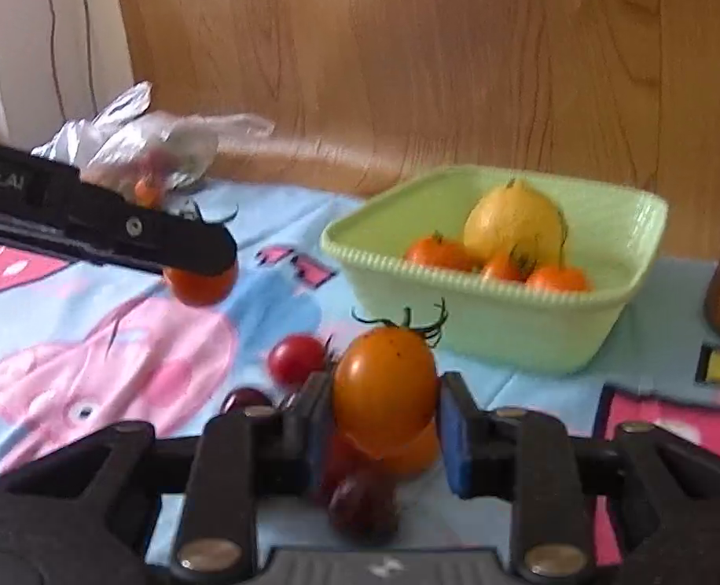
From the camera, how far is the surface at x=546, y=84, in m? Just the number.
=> 0.421
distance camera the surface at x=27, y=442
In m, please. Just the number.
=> 0.256
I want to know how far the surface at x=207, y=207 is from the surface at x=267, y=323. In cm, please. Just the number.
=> 22.9
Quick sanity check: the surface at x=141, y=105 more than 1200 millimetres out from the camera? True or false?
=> false
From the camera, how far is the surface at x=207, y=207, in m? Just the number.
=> 0.531
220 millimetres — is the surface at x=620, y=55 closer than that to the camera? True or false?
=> false
